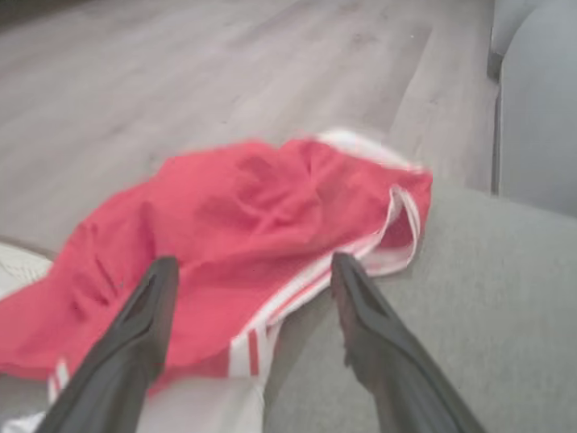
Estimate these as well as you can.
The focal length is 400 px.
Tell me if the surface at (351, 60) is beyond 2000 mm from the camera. no
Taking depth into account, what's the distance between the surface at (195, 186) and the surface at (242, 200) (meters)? 0.027 m
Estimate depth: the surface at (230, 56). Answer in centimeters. 151.3 cm
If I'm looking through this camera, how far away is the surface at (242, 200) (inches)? 8.5 in
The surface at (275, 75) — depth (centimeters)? 141.2 cm
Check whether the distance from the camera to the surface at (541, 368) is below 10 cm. no
